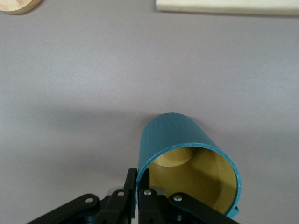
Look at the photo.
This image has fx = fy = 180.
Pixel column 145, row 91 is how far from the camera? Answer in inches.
10.1 in
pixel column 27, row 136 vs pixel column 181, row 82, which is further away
pixel column 27, row 136
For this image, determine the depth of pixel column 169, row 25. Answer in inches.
9.6 in
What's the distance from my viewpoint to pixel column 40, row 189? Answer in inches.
11.4 in
